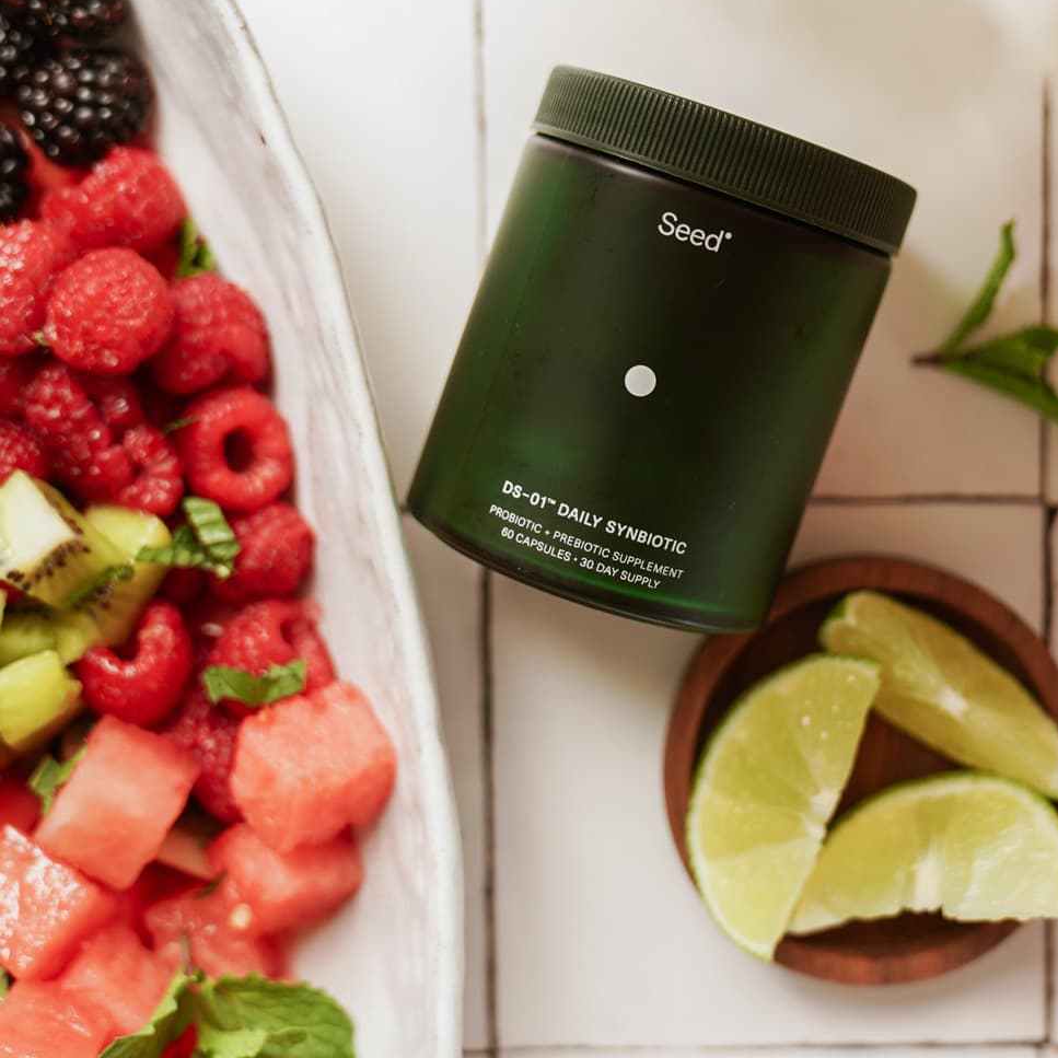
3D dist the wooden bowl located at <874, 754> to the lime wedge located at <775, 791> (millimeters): 25
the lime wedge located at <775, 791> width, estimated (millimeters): 29
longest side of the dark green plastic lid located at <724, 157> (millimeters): 68
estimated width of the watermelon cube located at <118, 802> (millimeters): 29
